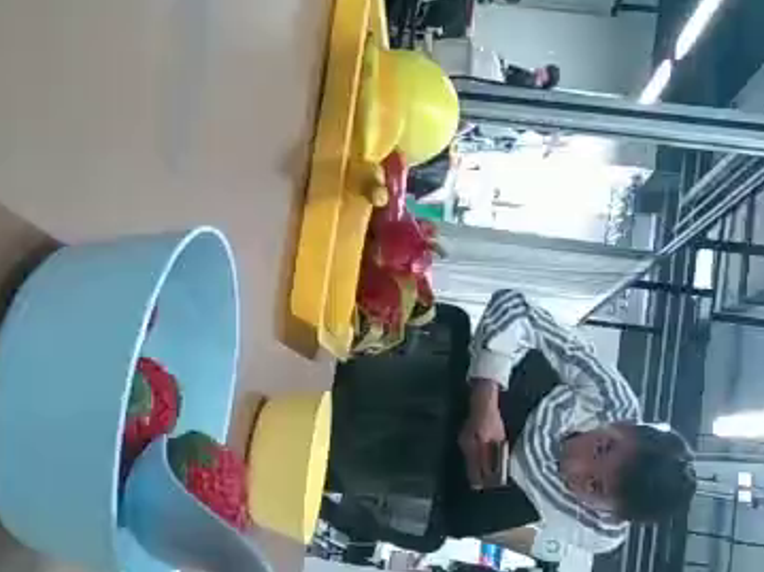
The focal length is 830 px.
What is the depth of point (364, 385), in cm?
171.3
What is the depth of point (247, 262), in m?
0.52
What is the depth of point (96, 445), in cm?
20.5
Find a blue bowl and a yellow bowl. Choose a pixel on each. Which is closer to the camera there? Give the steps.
Blue bowl: pixel (73, 337), depth ≈ 21.3 cm
Yellow bowl: pixel (290, 441), depth ≈ 58.7 cm
Compare the depths: 21.3 < 58.7
Answer: blue bowl
